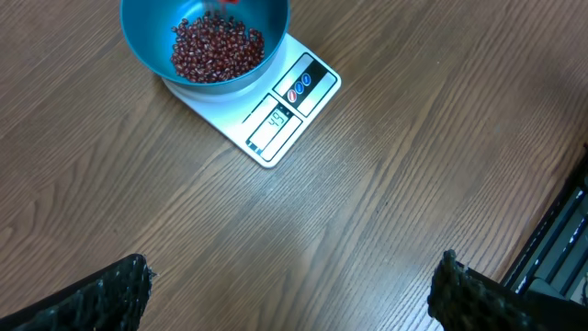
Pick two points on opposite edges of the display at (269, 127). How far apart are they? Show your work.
Real span ≈ 5.1 cm
Edges: (255, 144), (282, 113)
Span in the image = √((282 - 255)² + (144 - 113)²) = 41 px
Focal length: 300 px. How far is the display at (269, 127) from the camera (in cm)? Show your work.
Depth = focal length × real span / span in the image = 300 × 5.1 / 41 = 37.3 cm
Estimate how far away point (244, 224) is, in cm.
35.8
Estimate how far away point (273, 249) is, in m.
0.355
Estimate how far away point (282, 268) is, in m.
0.352
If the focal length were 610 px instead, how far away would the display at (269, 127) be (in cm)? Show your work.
Depth = focal length × real span / span in the image = 610 × 5.1 / 41 = 75.9 cm
